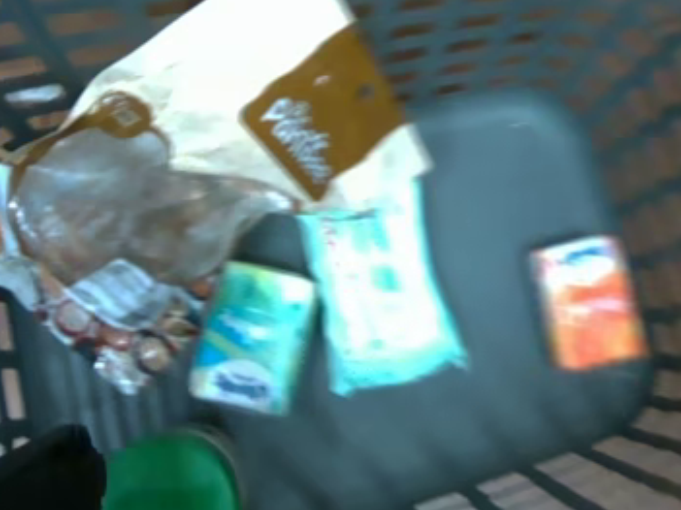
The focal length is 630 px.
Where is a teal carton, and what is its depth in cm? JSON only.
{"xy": [257, 334], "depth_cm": 34.0}
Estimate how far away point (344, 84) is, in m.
0.30
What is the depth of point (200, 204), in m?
0.32
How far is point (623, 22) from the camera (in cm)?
34.9
